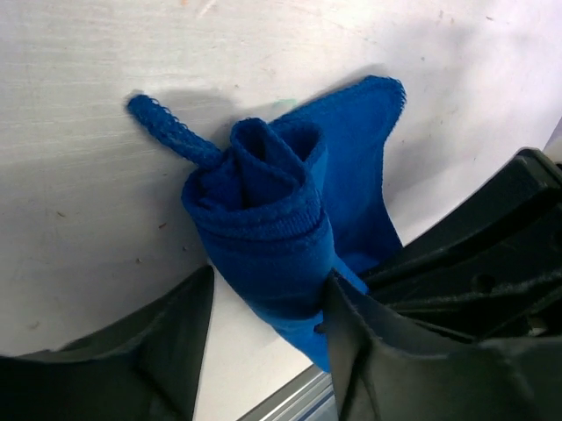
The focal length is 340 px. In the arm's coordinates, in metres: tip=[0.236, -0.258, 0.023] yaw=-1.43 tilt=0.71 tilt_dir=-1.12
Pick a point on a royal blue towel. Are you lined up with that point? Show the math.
Royal blue towel: at (285, 206)
Going straight down, the gripper lands at: (243, 247)
Error right in the picture ≈ -0.006 m (as if seen from straight overhead; perspective puts the point's pixel right of the landing spot)
Error up in the picture ≈ 0.047 m
Picture right, in the arm's axes = (cos(yaw), sin(yaw)) = (cos(-1.43), sin(-1.43)) = (0.140, -0.990)
Picture up, in the arm's axes = (-sin(yaw), cos(yaw)) = (0.990, 0.140)
Move = error right * picture right + error up * picture up = -0.006 * (0.140, -0.990) + 0.047 * (0.990, 0.140) = (0.046, 0.013) m
Target = tip + move = (0.236, -0.258) + (0.046, 0.013) = (0.282, -0.245) m
Distance to move = sqrt(0.046^2 + 0.013^2) = 0.048 m
Lined up (within 0.02 m)? 0.048 >= 0.02, so no
